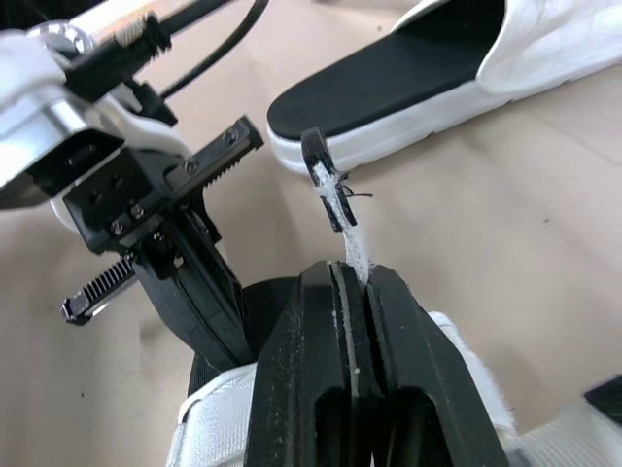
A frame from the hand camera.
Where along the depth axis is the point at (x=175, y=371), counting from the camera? 17.7 cm
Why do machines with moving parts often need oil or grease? Lubrication reduces friction and wear between parts that rub together.
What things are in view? Black gripper, robot arm, cables, white strap, white slide-style shoe, beige surface
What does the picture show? A black gripper holds the end of a white strap with a black tip, next to a black and white robot arm and white footwear with a black insole.
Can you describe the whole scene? A black gripper reaches in from the bottom and pinches a thin white strip with a dark tip. On the left is a black and white robotic arm with a gripper and cables, and at the top right is white slip-on footwear with a black insole. They are over a pale beige surface, with some white fabric-like material near the bottom.
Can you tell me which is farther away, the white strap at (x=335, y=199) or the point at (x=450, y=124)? the point at (x=450, y=124)
